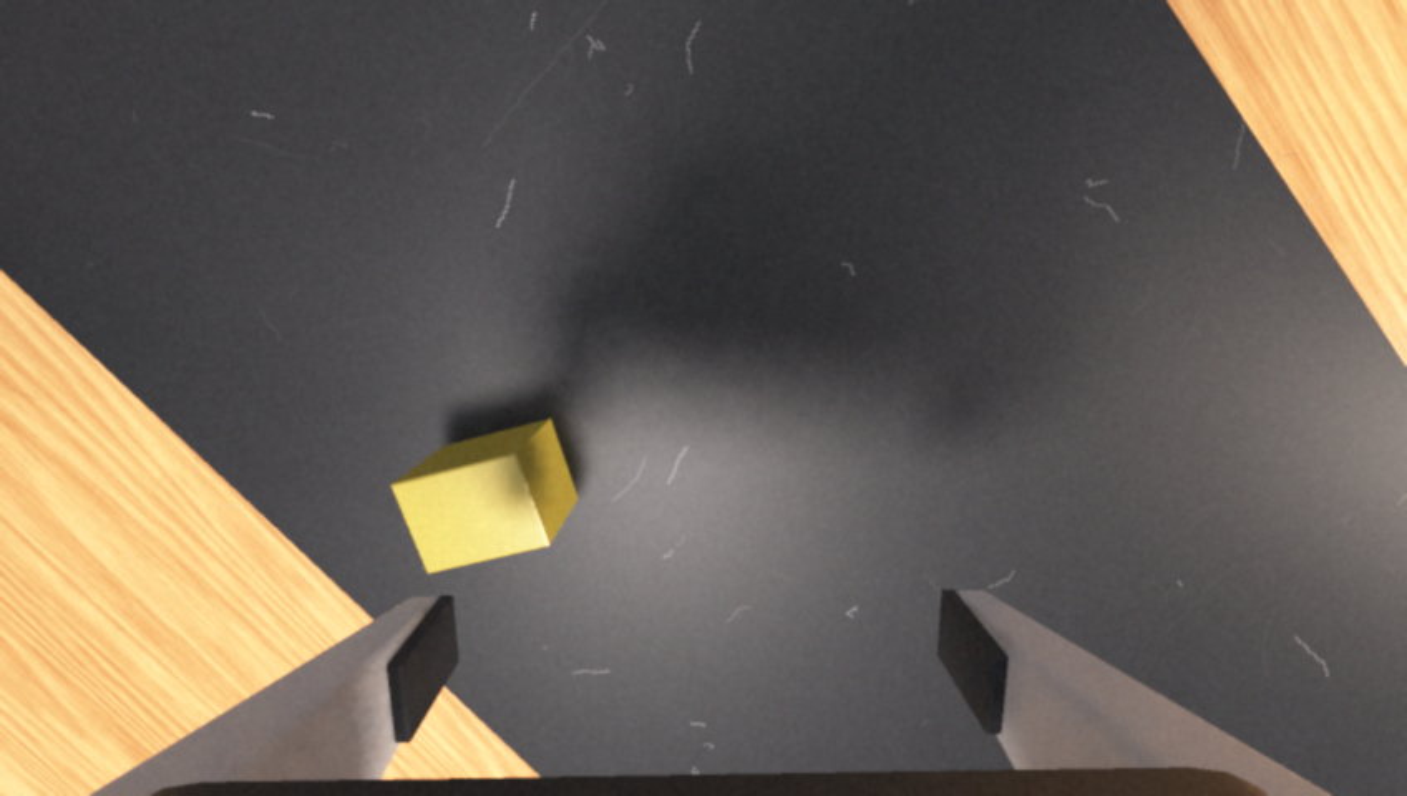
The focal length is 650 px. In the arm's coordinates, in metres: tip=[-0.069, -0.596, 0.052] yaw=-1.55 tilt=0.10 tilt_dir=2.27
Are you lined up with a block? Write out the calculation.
Block: pixel (486, 496)
Where the gripper would land: (714, 493)
Offset right in the picture ≈ -0.048 m
Offset up in the picture ≈ 0.010 m
Picture right, in the arm's axes = (cos(yaw), sin(yaw)) = (cos(-1.55), sin(-1.55)) = (0.021, -1.000)
Picture up, in the arm's axes = (-sin(yaw), cos(yaw)) = (1.000, 0.021)
Move = offset right × picture right + offset up × picture up = -0.048 × (0.021, -1.000) + 0.010 × (1.000, 0.021) = (0.009, 0.048) m
Goal = tip + move = (-0.069, -0.596) + (0.009, 0.048) = (-0.060, -0.548) m
Distance to move = √(0.009² + 0.048²) = 0.049 m
Lined up (within 0.02 m)? 0.049 ≥ 0.02, so no
